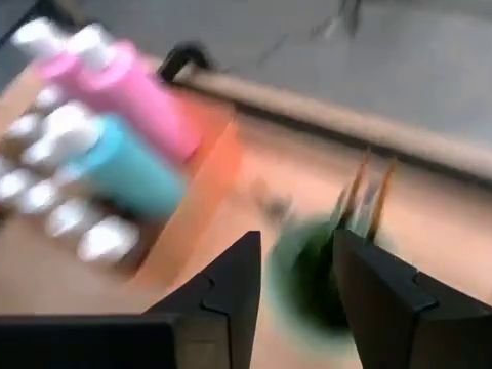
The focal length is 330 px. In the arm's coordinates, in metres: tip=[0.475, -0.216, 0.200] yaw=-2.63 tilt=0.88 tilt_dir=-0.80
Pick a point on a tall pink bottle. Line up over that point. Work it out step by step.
Tall pink bottle: at (115, 80)
Going straight down, the gripper lands at: (351, 312)
Offset right in the image ≈ -0.159 m
Offset up in the image ≈ 0.166 m
Image right, in the arm's axes = (cos(yaw), sin(yaw)) = (cos(-2.63), sin(-2.63)) = (-0.872, -0.490)
Image up, in the arm's axes = (-sin(yaw), cos(yaw)) = (0.490, -0.872)
Move = offset right · image right + offset up · image up = -0.159 · (-0.872, -0.490) + 0.166 · (0.490, -0.872) = (0.220, -0.067) m
New position = tip + move = (0.475, -0.216) + (0.220, -0.067) = (0.695, -0.283) m
Length of the move = √(0.220² + (-0.067)²) = 0.230 m
Lined up before the move (within 0.02 m)? 0.230 ≥ 0.02, so no
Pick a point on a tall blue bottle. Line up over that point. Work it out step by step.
Tall blue bottle: at (128, 174)
Going straight down, the gripper lands at: (351, 312)
Offset right in the image ≈ -0.150 m
Offset up in the image ≈ 0.092 m
Image right, in the arm's axes = (cos(yaw), sin(yaw)) = (cos(-2.63), sin(-2.63)) = (-0.872, -0.490)
Image up, in the arm's axes = (-sin(yaw), cos(yaw)) = (0.490, -0.872)
Move = offset right · image right + offset up · image up = -0.150 · (-0.872, -0.490) + 0.092 · (0.490, -0.872) = (0.176, -0.007) m
New position = tip + move = (0.475, -0.216) + (0.176, -0.007) = (0.651, -0.223) m
Length of the move = √(0.176² + (-0.007)²) = 0.176 m
Lined up before the move (within 0.02 m)? 0.176 ≥ 0.02, so no
